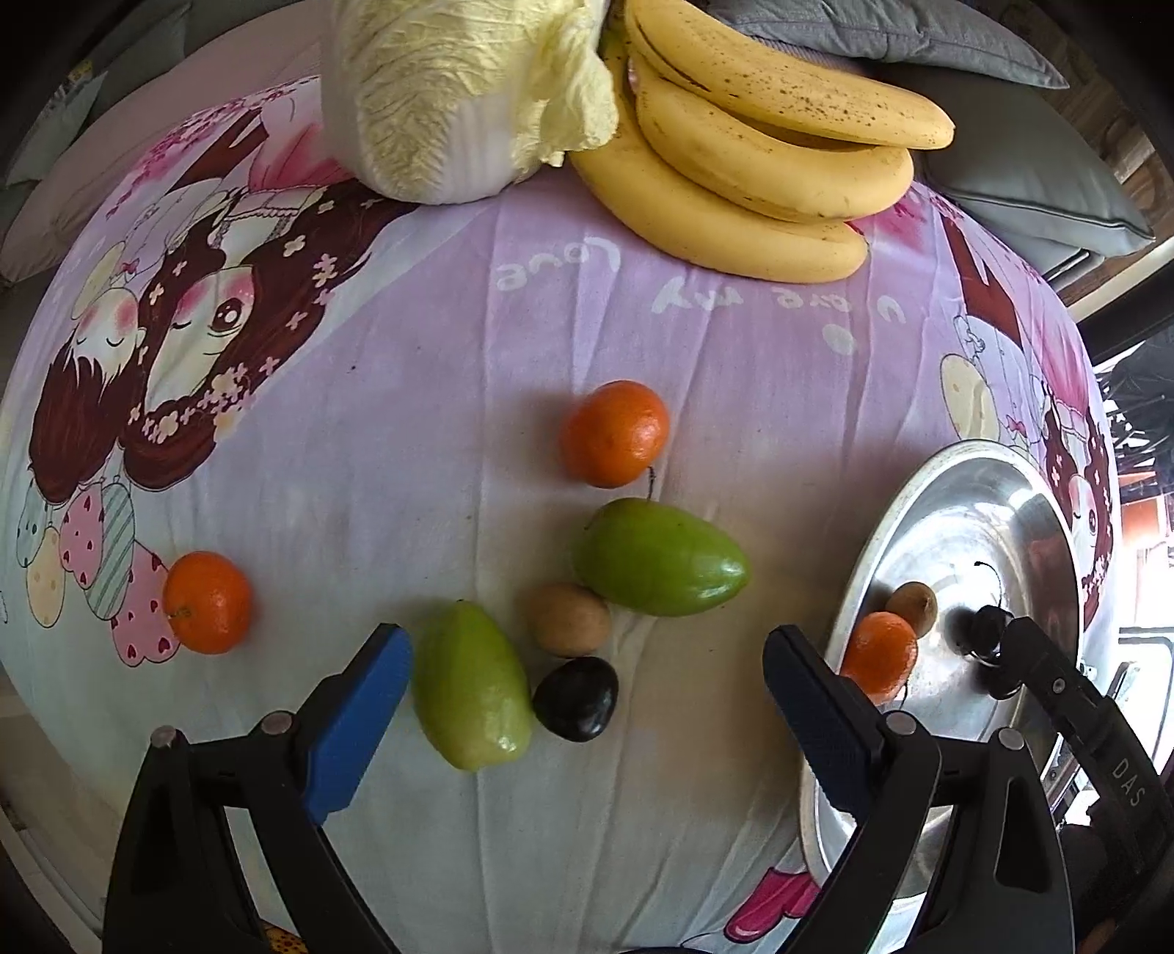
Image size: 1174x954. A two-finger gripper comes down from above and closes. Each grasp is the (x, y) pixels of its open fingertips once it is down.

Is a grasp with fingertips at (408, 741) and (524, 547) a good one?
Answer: Yes

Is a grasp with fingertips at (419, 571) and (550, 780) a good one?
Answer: Yes

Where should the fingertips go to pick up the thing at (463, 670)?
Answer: [[429, 574], [610, 760]]

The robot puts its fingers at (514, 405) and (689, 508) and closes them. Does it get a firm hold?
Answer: No

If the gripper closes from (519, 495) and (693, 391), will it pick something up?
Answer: Yes

